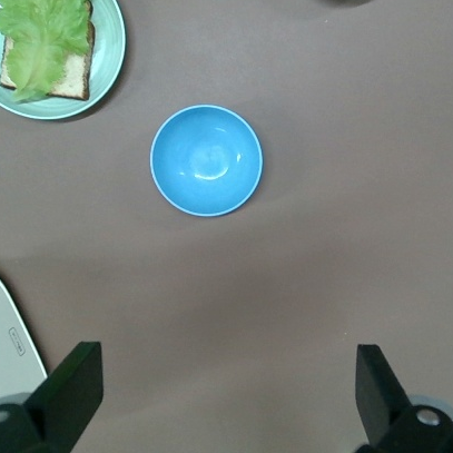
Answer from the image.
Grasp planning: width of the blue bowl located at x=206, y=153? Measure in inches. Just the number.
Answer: 5.3
